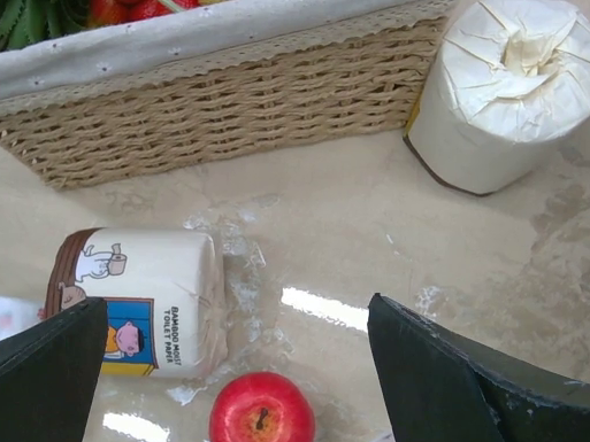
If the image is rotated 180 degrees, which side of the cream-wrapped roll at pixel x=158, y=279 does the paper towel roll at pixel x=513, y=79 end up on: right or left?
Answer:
left
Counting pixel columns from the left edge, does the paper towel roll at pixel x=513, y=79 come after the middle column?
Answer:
yes
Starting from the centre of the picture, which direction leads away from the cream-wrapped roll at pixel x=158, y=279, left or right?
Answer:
right
